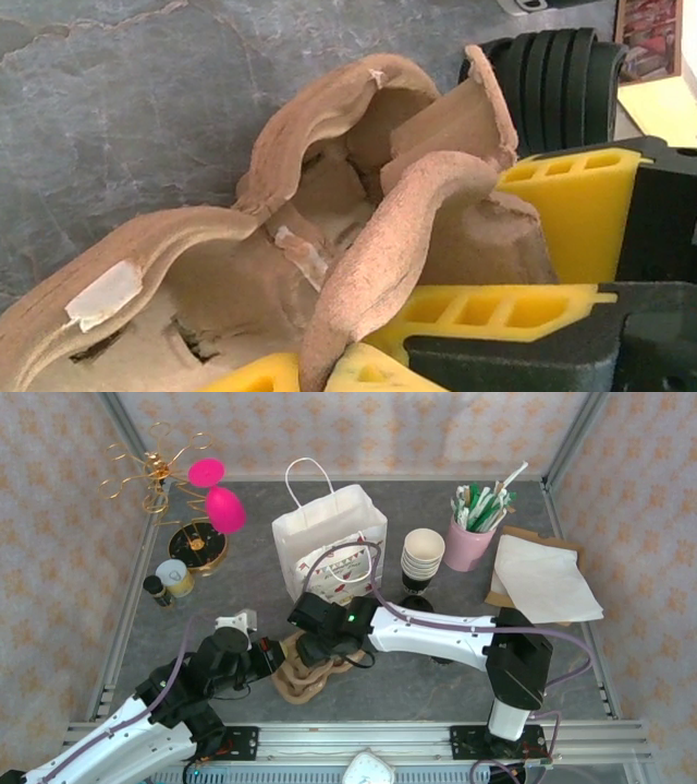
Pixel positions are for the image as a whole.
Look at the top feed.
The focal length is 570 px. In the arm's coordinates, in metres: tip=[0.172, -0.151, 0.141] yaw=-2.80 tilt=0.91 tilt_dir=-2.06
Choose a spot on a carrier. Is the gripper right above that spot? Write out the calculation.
Carrier: pixel (221, 298)
Spot straight below the gripper: (134, 330)
Error right in the picture ≈ 0.036 m
Error up in the picture ≈ 0.004 m
Picture right, in the arm's axes = (cos(yaw), sin(yaw)) = (cos(-2.80), sin(-2.80)) = (-0.942, -0.335)
Picture up, in the arm's axes = (-sin(yaw), cos(yaw)) = (0.335, -0.942)
Move = error right * picture right + error up * picture up = 0.036 * (-0.942, -0.335) + 0.004 * (0.335, -0.942) = (-0.033, -0.016) m
Target = tip + move = (0.172, -0.151) + (-0.033, -0.016) = (0.139, -0.167) m
Length of the move = sqrt((-0.033)^2 + (-0.016)^2) = 0.037 m
Lined up (within 0.02 m)? 0.037 >= 0.02, so no
